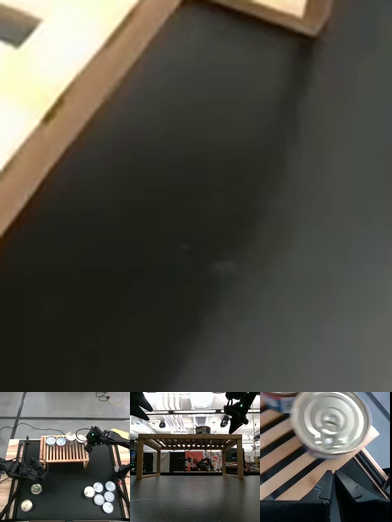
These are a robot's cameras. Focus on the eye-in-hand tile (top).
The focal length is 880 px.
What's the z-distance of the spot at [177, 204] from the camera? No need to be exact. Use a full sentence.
The range from the camera to the spot at [177, 204] is 0.39 m.
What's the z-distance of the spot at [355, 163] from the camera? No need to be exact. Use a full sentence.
The range from the camera to the spot at [355, 163] is 0.41 m.
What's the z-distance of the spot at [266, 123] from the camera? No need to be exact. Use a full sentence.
The range from the camera to the spot at [266, 123] is 0.42 m.
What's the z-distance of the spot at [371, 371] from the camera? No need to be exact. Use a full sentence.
The range from the camera to the spot at [371, 371] is 0.35 m.
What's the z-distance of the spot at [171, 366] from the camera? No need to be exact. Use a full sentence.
The range from the camera to the spot at [171, 366] is 0.34 m.
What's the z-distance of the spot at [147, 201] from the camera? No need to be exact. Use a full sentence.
The range from the camera to the spot at [147, 201] is 0.39 m.
